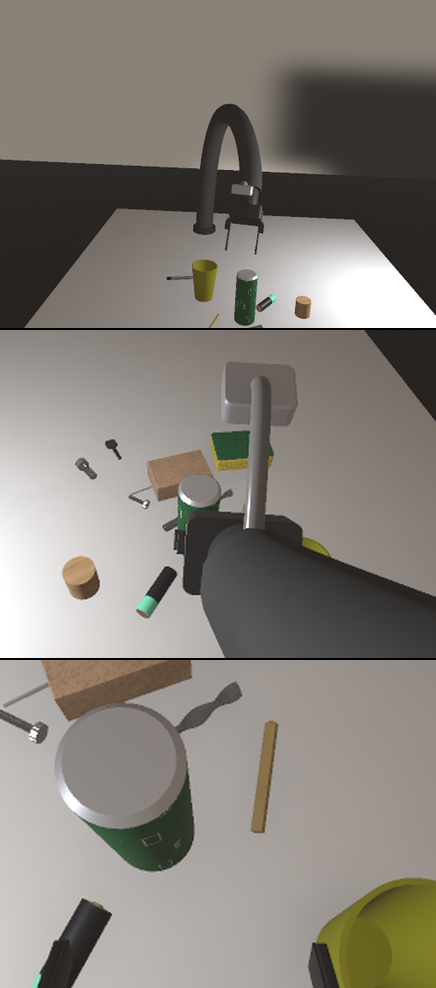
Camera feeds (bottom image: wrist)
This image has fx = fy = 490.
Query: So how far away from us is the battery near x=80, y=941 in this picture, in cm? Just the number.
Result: 29
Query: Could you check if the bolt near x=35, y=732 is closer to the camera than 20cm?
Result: nope
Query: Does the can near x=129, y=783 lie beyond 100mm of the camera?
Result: yep
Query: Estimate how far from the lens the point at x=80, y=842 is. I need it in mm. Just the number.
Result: 320
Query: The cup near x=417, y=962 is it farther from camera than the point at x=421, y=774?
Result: nope
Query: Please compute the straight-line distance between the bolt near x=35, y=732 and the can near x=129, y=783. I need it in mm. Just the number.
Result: 164
